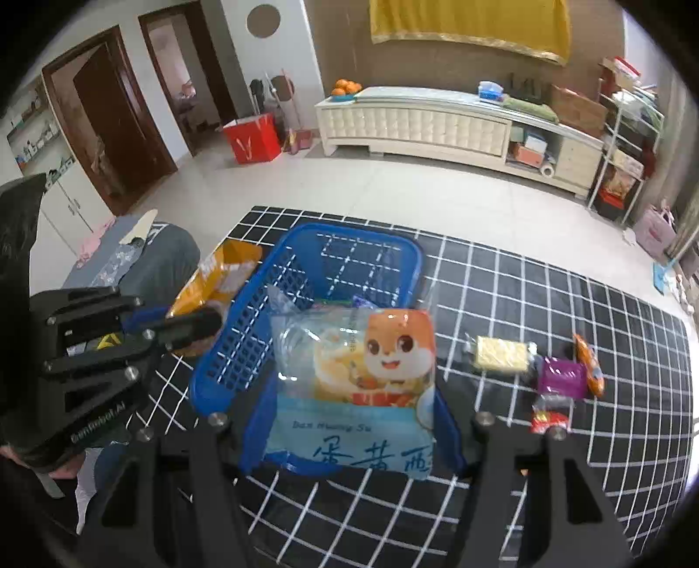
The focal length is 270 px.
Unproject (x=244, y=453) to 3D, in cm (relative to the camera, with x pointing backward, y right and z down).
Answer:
(-6.3, -3.1, 4.5)

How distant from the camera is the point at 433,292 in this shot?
0.393 metres

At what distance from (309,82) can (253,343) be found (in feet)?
6.557

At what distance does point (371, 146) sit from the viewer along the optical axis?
145.6cm

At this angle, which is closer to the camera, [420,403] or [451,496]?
[420,403]

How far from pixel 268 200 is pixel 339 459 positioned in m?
1.536

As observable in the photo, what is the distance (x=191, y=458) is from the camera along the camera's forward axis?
5.3 centimetres

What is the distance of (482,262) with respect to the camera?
41.2 cm

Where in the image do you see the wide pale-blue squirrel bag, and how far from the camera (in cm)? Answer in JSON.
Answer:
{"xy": [354, 385], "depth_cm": 9.3}

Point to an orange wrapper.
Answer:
(589, 365)

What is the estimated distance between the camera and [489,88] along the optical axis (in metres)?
0.949

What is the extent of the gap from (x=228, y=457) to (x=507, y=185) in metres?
1.604

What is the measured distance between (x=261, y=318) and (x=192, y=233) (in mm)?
1433

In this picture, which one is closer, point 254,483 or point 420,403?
point 420,403

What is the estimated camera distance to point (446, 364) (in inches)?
12.92

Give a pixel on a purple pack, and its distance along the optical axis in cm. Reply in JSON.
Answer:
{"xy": [561, 378], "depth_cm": 25.1}

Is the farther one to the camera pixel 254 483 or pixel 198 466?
pixel 254 483

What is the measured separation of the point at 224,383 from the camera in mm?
264

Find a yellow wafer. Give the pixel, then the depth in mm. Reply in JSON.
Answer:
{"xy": [500, 354], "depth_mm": 305}

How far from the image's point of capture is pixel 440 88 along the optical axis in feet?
4.026

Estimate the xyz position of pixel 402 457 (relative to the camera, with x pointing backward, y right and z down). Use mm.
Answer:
(-85, 19, 60)

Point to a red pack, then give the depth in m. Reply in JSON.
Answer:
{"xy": [548, 419], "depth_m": 0.250}
